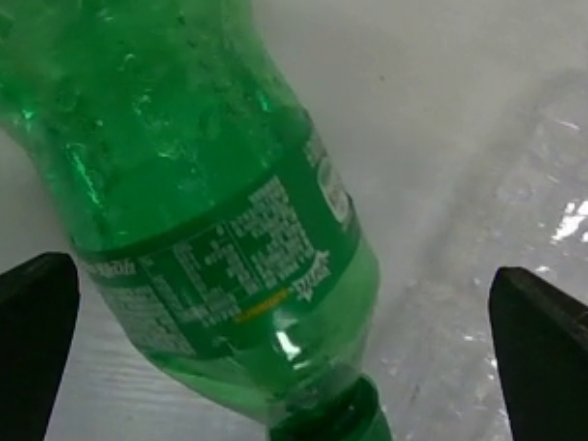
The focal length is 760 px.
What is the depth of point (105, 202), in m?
0.15
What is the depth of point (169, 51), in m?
0.14
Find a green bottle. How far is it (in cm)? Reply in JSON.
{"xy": [91, 24], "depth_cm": 13.7}
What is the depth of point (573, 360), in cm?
10.2
